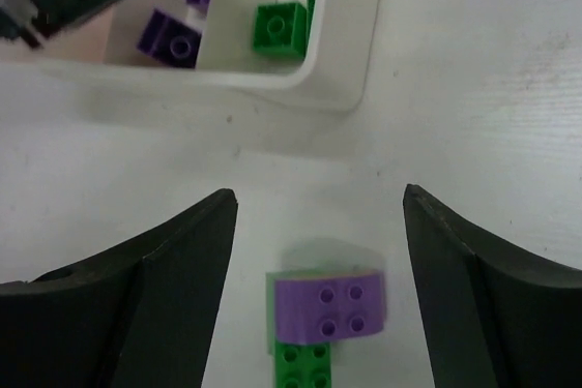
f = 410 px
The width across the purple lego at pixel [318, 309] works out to 0.03 m.
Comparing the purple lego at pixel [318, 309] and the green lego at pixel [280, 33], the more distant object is the green lego.
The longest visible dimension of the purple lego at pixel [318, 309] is 0.06 m.
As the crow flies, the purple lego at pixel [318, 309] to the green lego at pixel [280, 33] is 0.16 m.
